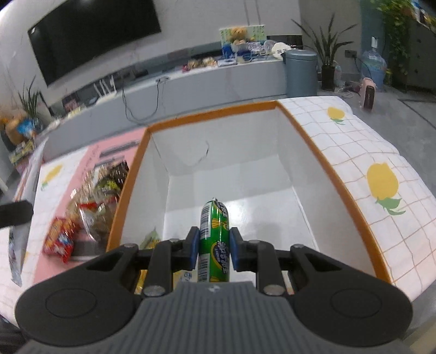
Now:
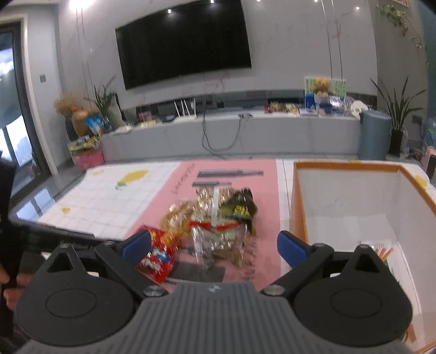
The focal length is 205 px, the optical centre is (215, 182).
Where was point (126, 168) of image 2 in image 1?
[48, 167]
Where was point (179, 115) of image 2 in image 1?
[100, 95]
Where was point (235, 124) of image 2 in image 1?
[153, 90]
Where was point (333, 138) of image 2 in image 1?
[257, 83]
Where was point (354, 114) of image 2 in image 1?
[276, 55]
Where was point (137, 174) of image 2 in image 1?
[55, 171]
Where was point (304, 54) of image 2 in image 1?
[216, 7]
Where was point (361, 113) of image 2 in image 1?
[283, 54]
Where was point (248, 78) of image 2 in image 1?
[161, 43]
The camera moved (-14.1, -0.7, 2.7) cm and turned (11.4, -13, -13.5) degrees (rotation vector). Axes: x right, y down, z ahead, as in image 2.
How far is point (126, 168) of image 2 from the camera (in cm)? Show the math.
In image 1: (48, 167)
Lens distortion: too large to triangulate
Estimated depth ~ 65.9 cm
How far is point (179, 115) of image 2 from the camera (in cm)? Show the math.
In image 1: (100, 95)
Lens distortion: too large to triangulate
Estimated depth ~ 174.0 cm
